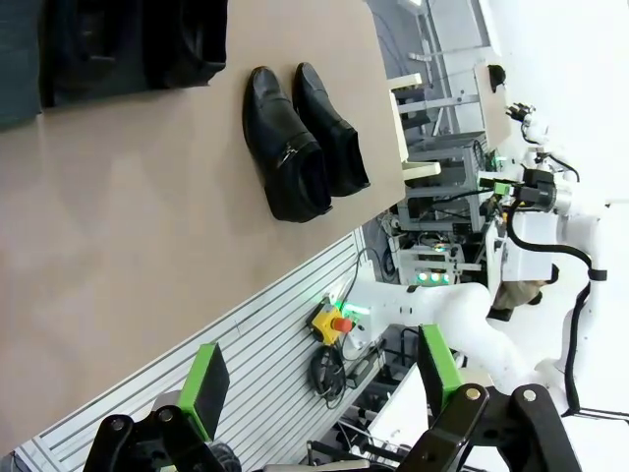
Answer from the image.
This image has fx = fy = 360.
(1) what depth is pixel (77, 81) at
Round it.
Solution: 27 centimeters.
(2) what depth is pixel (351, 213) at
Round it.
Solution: 82 centimeters.
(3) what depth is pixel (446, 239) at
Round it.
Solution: 274 centimeters.
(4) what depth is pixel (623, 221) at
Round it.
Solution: 284 centimeters.
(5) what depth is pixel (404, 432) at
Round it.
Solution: 118 centimeters.
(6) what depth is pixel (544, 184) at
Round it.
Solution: 69 centimeters.
